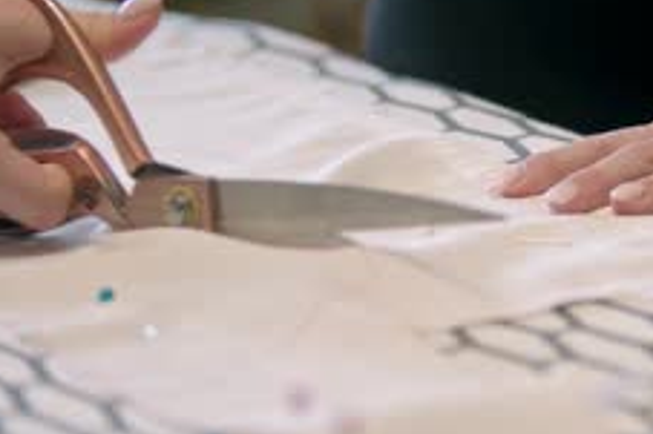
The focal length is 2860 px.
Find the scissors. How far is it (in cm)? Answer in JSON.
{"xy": [174, 182], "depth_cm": 109.3}
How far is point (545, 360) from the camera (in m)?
0.986
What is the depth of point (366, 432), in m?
0.904
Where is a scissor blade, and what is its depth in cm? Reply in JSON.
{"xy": [323, 211], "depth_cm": 107.9}
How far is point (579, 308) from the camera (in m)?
1.025
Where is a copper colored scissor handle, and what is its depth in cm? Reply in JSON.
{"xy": [113, 119], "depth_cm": 112.5}
